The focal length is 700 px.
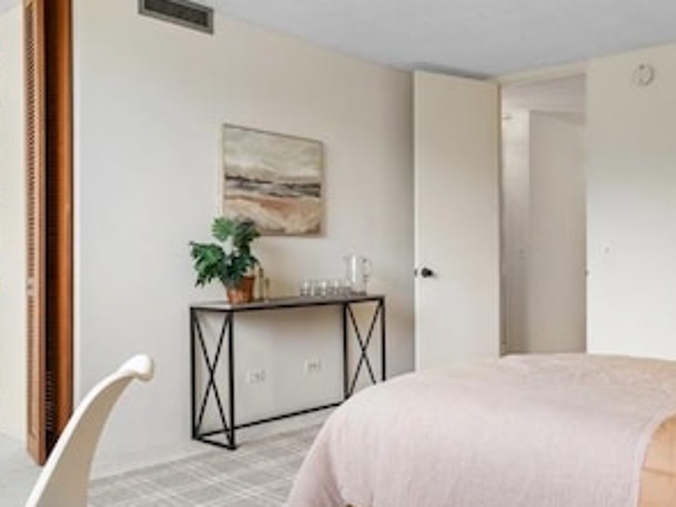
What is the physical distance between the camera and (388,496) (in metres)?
2.15

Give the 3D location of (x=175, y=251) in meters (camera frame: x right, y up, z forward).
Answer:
(-0.88, 0.01, 3.97)

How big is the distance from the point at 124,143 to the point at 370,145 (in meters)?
1.88

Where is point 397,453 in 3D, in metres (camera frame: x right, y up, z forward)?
(0.19, -0.61, 2.14)

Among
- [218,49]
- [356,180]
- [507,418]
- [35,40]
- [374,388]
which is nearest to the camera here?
[507,418]

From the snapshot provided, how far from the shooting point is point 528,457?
1830 mm

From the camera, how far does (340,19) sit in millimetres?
4173

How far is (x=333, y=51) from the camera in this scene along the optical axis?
4.83 metres

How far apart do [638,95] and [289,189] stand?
2.43 meters

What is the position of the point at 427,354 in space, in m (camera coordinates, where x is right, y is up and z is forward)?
(0.66, -0.73, 5.05)

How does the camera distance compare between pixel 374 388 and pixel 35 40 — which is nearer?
pixel 374 388

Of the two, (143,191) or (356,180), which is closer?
(143,191)

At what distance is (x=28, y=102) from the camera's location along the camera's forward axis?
3807mm

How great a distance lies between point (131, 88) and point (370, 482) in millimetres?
2533

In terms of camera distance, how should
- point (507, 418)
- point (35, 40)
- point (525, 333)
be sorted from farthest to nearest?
point (525, 333), point (35, 40), point (507, 418)

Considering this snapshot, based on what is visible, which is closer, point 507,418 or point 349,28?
point 507,418

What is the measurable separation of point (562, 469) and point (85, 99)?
9.62ft

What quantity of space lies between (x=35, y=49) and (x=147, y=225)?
3.27ft

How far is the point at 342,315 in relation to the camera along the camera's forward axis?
485 cm

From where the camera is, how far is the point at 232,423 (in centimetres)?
375

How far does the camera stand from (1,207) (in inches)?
163

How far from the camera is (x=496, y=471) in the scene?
1.89m

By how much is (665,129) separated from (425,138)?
5.42ft
